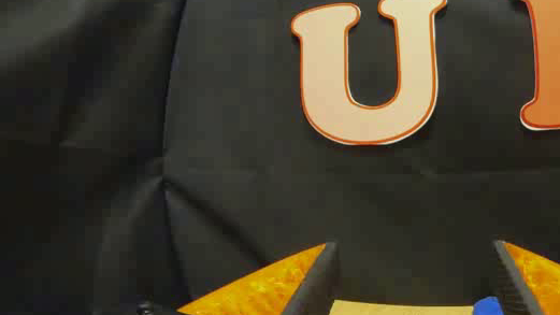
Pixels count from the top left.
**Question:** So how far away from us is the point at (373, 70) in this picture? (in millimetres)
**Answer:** 611 mm.

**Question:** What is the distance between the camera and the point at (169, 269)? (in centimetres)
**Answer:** 76.2 cm.

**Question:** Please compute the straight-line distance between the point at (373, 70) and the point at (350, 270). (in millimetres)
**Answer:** 467 mm.

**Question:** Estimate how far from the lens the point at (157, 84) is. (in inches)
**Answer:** 29.6 in.

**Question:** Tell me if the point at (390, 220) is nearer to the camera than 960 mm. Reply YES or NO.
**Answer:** YES.

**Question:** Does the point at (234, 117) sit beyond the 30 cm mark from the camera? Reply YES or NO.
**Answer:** YES.

